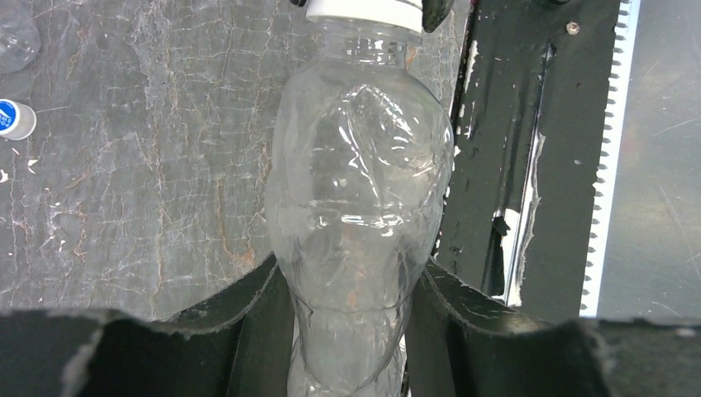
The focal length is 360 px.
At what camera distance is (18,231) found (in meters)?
0.286

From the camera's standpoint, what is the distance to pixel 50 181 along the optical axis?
28.9cm

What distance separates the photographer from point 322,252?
0.086m

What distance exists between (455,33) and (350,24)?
0.803 ft

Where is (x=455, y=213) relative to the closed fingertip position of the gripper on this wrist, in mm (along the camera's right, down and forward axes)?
(80, -7, 129)

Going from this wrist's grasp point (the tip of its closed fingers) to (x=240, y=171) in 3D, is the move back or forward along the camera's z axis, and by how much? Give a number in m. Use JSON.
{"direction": "forward", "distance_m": 0.137}

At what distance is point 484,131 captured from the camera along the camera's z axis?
285 millimetres

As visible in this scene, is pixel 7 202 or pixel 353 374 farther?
pixel 7 202

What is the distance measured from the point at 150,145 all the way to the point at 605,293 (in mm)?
375

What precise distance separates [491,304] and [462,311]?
0.010 metres

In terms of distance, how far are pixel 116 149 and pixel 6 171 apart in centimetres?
9.2

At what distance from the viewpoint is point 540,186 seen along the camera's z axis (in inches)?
10.87

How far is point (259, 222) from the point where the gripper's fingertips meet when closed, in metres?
0.152

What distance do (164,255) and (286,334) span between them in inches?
8.40

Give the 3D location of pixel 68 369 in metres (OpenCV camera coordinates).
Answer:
(-0.026, 0.015, 0.032)

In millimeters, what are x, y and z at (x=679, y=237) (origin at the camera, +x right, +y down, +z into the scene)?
(246, 29, 269)

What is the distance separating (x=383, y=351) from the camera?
95 mm

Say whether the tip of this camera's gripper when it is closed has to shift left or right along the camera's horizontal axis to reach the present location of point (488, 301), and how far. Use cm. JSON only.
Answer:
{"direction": "right", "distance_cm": 3.3}

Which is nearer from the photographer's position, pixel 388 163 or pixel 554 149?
pixel 388 163

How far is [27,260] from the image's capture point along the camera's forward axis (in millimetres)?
283

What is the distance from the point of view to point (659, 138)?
278 mm

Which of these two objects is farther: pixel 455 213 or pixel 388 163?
pixel 455 213

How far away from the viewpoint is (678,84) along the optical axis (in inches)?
11.12

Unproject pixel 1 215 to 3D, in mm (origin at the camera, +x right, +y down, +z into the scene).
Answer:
(-288, 13, 288)
